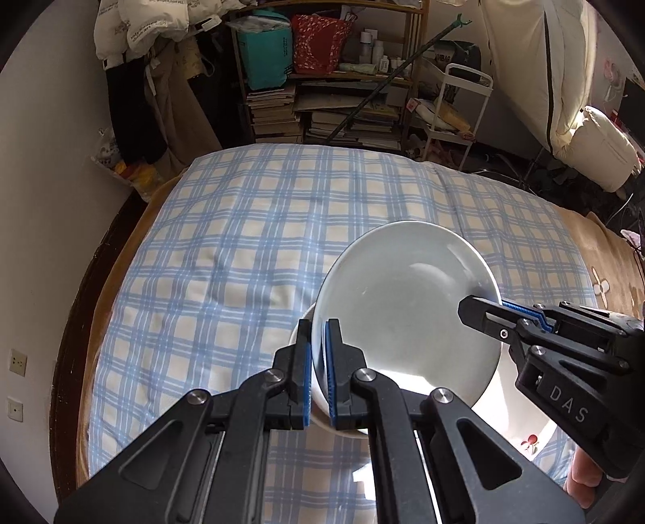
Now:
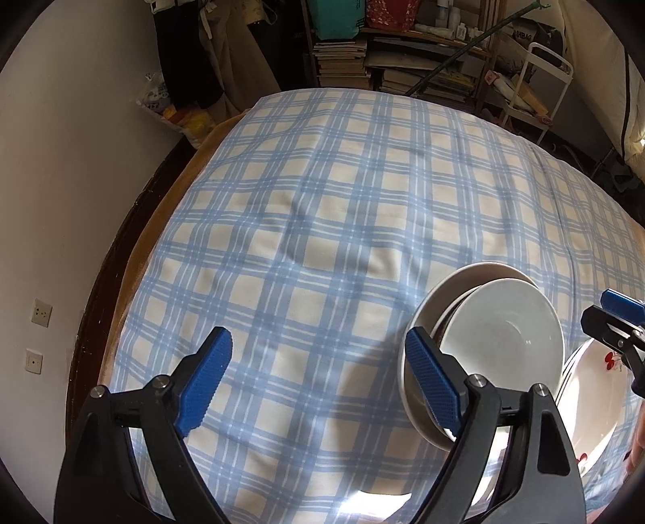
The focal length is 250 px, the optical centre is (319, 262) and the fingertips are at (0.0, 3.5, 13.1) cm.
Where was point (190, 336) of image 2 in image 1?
[149, 365]
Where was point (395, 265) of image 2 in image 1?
[290, 297]
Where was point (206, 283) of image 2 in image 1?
[157, 324]
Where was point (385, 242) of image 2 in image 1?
[282, 281]
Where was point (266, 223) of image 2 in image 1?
[196, 274]
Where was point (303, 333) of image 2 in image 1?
[227, 355]
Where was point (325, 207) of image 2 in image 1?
[238, 258]
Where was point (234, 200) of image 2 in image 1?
[173, 257]
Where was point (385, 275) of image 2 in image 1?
[283, 305]
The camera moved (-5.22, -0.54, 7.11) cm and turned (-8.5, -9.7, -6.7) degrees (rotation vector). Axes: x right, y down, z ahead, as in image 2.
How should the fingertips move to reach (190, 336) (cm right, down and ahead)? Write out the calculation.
Match in image 1: (149, 365)
Lens distortion: too large to triangulate
Depth ≈ 21.3 cm
Right of the camera ≈ -12.5 cm
Down from the camera ≈ 7.2 cm
From the fingertips = (right, down, depth) − fingertips = (-12.5, 7.2, 21.3) − (0.0, 3.5, 13.1) = (-12.5, 3.7, 8.2) cm
Would the fingertips close on that exact spot? no
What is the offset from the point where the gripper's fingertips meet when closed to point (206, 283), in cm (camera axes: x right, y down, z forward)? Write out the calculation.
Match in image 1: (157, 324)
Lens distortion: too large to triangulate
Depth ≈ 23.4 cm
Right of the camera ≈ -11.4 cm
Down from the camera ≈ 2.2 cm
From the fingertips = (right, down, depth) − fingertips = (-11.4, 2.2, 23.4) − (0.0, 3.5, 13.1) = (-11.4, -1.3, 10.3) cm
Would the fingertips close on that exact spot? no
